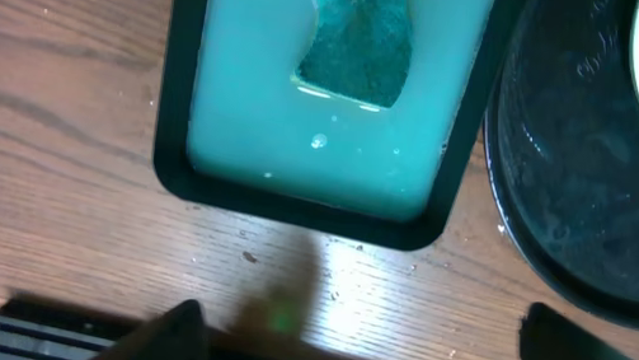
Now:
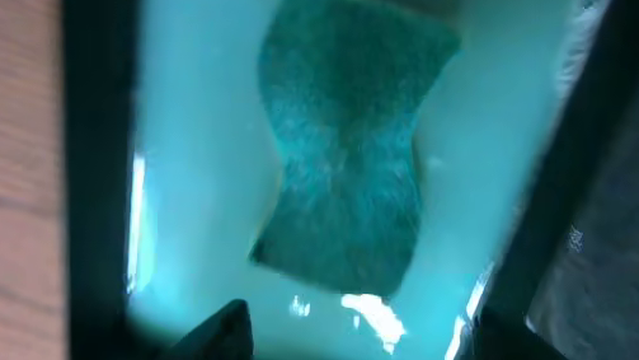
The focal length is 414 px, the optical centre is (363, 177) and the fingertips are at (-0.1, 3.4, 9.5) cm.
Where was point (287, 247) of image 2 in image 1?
[322, 65]
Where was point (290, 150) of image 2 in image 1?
out of view
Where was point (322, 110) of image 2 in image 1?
out of view
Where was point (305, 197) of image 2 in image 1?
[336, 28]
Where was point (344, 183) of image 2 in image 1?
[365, 11]
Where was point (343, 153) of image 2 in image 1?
out of view
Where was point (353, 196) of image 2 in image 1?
[370, 23]
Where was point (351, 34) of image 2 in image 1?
out of view
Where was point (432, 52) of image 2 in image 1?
out of view
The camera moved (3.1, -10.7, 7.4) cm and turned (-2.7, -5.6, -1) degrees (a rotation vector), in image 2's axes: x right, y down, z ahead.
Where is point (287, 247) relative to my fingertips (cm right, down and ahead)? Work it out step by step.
Same point in image 1: (322, 65)
Lens distortion: small
Without the rotation = (322, 65) rotated by (2.7, 5.6, 1) degrees = (364, 44)
Disparity in y = 44 - 247 = -203 px
Pixels from centre = 44 - 177 = -133 px
Depth = (focal length · move down - pixels from centre · move ahead) / disparity = (414 · (-10.7) - (-133) · 7.4) / (-203) = (-4429.8 - (-984.2)) / (-203) = -3445.6 / (-203) = 17.0 cm
Right of the camera = (x - centre x) · depth / focal length = (287 - 363) · 17.0 / 414 = -3.1 cm
Down from the camera = (y - centre y) · depth / focal length = (247 - 177) · 17.0 / 414 = 2.9 cm
From the fingertips = (right, down, depth) - fingertips = (-3.1, 2.9, 17.0) - (-0.1, 3.4, 9.5) = (-3.0, -0.5, 7.5) cm
Would the fingertips close on that exact spot? no
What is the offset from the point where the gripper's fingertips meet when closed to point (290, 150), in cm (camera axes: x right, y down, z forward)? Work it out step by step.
Same point in image 1: out of view, so can't triangulate
Estimated depth ≈ 15.8 cm
Right of the camera = (x - centre x) · depth / focal length = (290 - 363) · 15.8 / 414 = -2.8 cm
Down from the camera = (y - centre y) · depth / focal length = (150 - 177) · 15.8 / 414 = -1.0 cm
From the fingertips = (right, down, depth) - fingertips = (-2.8, -1.0, 15.8) - (-0.1, 3.4, 9.5) = (-2.7, -4.4, 6.3) cm
Would the fingertips close on that exact spot? no
